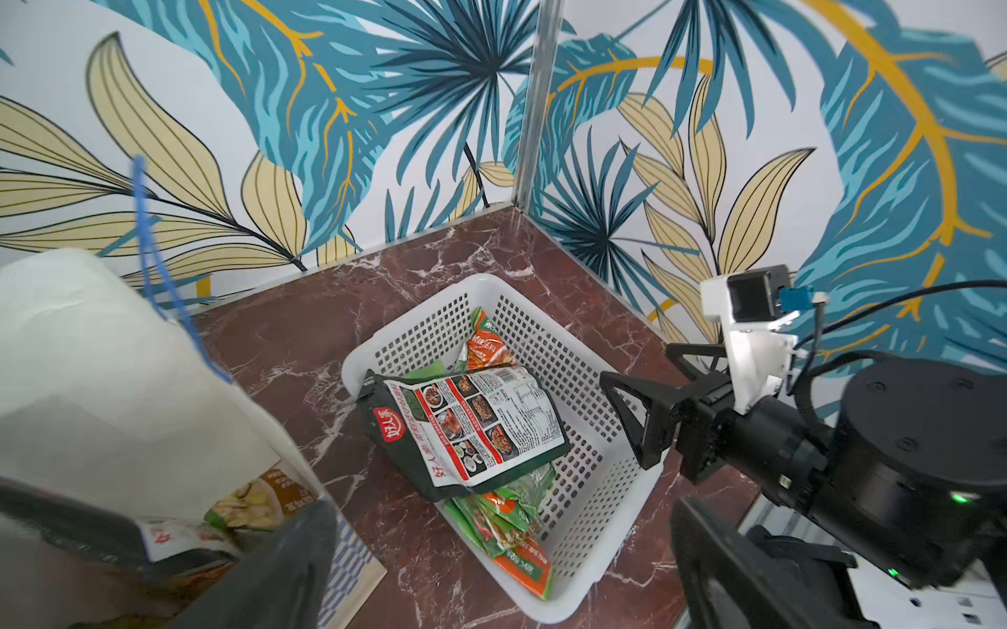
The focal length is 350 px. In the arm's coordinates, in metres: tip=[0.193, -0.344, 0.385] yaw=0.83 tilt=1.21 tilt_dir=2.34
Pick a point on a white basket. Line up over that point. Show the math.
White basket: at (592, 505)
Spot straight below the gripper: (444, 616)
Offset right in the image: about 0.168 m
Offset up in the image: about 0.099 m
Image right, in the arm's axes = (cos(yaw), sin(yaw)) = (cos(0.83), sin(0.83)) = (0.675, 0.738)
Image up, in the arm's axes = (-sin(yaw), cos(yaw)) = (-0.738, 0.675)
Move = offset right * image right + offset up * image up = 0.168 * (0.675, 0.738) + 0.099 * (-0.738, 0.675) = (0.040, 0.191) m
New position = tip + move = (0.193, -0.344) + (0.040, 0.191) = (0.233, -0.153) m
Length of the move = sqrt(0.040^2 + 0.191^2) = 0.195 m
Lined up to begin with (within 0.02 m)? 0.195 >= 0.02, so no
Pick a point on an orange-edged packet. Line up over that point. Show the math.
Orange-edged packet: at (522, 560)
Spot straight below the gripper: (444, 616)
Offset right in the image: about 0.067 m
Offset up in the image: about 0.035 m
Image right, in the arm's axes = (cos(yaw), sin(yaw)) = (cos(0.83), sin(0.83)) = (0.675, 0.738)
Image up, in the arm's axes = (-sin(yaw), cos(yaw)) = (-0.738, 0.675)
Move = offset right * image right + offset up * image up = 0.067 * (0.675, 0.738) + 0.035 * (-0.738, 0.675) = (0.019, 0.073) m
New position = tip + move = (0.193, -0.344) + (0.019, 0.073) = (0.212, -0.271) m
Length of the move = sqrt(0.019^2 + 0.073^2) = 0.075 m
Lined up to begin with (within 0.02 m)? 0.075 >= 0.02, so no
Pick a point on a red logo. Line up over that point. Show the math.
Red logo: at (389, 422)
Spot straight below the gripper: (444, 616)
Offset right in the image: about -0.079 m
Offset up in the image: about 0.144 m
Image right, in the arm's axes = (cos(yaw), sin(yaw)) = (cos(0.83), sin(0.83)) = (0.675, 0.738)
Image up, in the arm's axes = (-sin(yaw), cos(yaw)) = (-0.738, 0.675)
Move = offset right * image right + offset up * image up = -0.079 * (0.675, 0.738) + 0.144 * (-0.738, 0.675) = (-0.160, 0.039) m
New position = tip + move = (0.193, -0.344) + (-0.160, 0.039) = (0.033, -0.305) m
Length of the move = sqrt((-0.160)^2 + 0.039^2) = 0.165 m
Lined up to begin with (within 0.02 m)? 0.165 >= 0.02, so no
